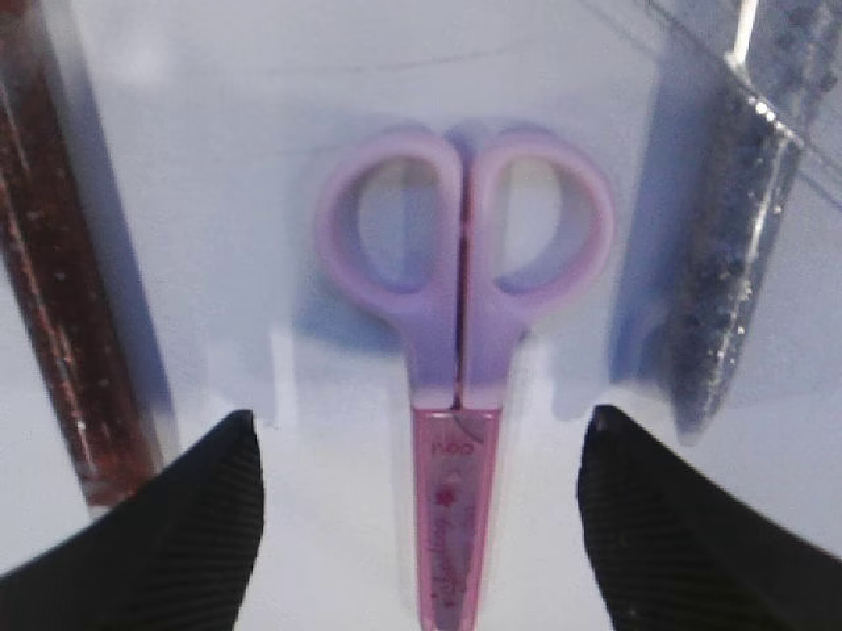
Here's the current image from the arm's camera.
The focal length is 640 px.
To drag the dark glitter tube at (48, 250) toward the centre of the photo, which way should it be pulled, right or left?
right

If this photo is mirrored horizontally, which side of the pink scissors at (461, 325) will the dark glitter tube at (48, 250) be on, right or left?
right

